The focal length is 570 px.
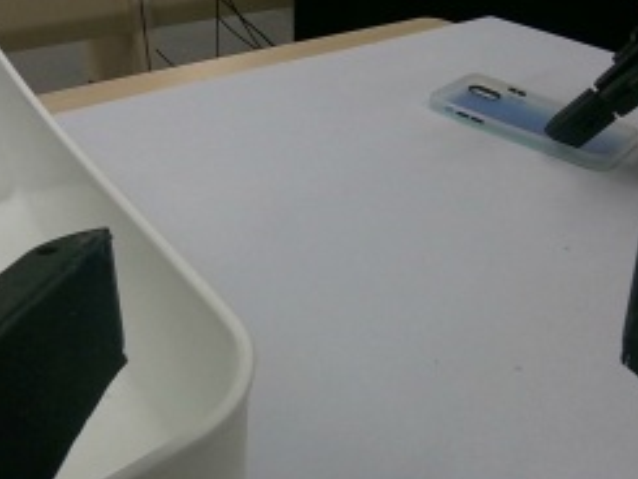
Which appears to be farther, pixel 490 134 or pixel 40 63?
pixel 40 63

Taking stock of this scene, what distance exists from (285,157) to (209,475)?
289 mm

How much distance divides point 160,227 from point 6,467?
0.829 ft

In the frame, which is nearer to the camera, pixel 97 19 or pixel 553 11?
pixel 553 11

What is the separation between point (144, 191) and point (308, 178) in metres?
0.100

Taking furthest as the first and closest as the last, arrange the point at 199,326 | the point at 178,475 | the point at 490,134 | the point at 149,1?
the point at 149,1
the point at 490,134
the point at 199,326
the point at 178,475

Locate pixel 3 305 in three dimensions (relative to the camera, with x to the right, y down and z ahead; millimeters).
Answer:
(-38, 8, 69)

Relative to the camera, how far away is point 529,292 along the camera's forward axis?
0.279 meters

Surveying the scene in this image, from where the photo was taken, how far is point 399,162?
38.0 cm

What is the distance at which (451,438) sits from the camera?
0.213 meters

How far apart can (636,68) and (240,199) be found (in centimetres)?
25.1

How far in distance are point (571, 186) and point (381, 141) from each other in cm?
13.1

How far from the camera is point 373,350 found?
0.246 metres

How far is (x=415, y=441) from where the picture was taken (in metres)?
0.211

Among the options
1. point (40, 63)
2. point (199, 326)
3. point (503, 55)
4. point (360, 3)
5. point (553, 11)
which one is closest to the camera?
point (199, 326)

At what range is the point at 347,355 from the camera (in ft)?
0.796

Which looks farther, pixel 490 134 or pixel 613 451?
pixel 490 134

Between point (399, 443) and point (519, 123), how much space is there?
0.298 m

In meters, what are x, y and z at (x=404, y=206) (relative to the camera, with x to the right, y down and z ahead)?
(0.051, -0.020, 0.335)

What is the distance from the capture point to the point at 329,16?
5.010 ft

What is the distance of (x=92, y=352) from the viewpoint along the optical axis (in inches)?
3.38

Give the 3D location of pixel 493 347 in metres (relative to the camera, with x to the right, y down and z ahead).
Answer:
(0.077, 0.047, 0.249)

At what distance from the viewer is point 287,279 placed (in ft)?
0.920
